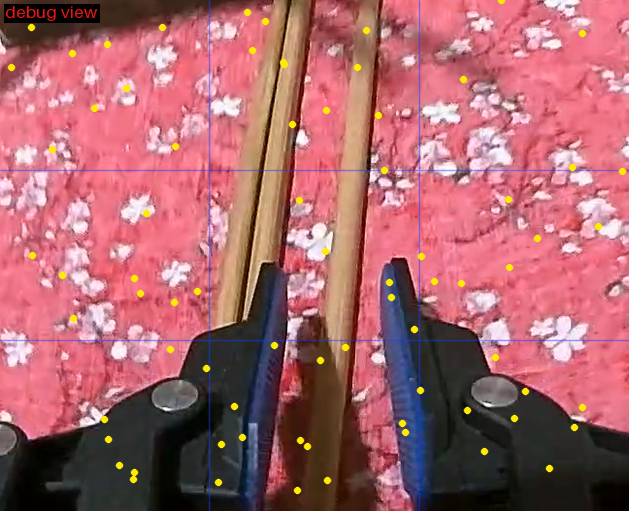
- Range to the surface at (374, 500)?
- It's roughly 4.9 inches from the lens.
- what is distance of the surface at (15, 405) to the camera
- 6.0 inches or so.
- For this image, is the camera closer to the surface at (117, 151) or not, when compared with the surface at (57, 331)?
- no
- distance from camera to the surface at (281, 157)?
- That's 6.5 inches.
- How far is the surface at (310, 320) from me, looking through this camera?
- The surface at (310, 320) sits about 5.8 inches away.
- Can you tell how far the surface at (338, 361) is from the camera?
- I'd estimate 5.5 inches.
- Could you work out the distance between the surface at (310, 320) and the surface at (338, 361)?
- Roughly 0.5 inches.
